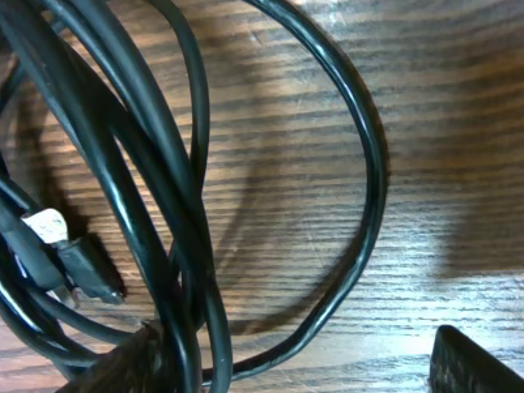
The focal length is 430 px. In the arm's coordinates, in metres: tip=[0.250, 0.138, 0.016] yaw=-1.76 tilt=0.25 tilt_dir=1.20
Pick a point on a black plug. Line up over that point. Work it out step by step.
Black plug: at (93, 274)
Going straight down, the gripper lands at: (332, 283)
Offset right in the image: about -0.076 m
Offset up in the image: about -0.007 m (as if seen from straight overhead; perspective puts the point's pixel above the landing spot)
Image right, in the arm's axes = (cos(yaw), sin(yaw)) = (cos(-1.76), sin(-1.76)) = (-0.188, -0.982)
Image up, in the arm's axes = (-sin(yaw), cos(yaw)) = (0.982, -0.188)
Move = offset right * image right + offset up * image up = -0.076 * (-0.188, -0.982) + (-0.007) * (0.982, -0.188) = (0.007, 0.076) m
Target = tip + move = (0.250, 0.138) + (0.007, 0.076) = (0.257, 0.214) m
Distance to move = sqrt(0.007^2 + 0.076^2) = 0.076 m
Lined up to begin with (within 0.02 m)? 0.076 >= 0.02, so no
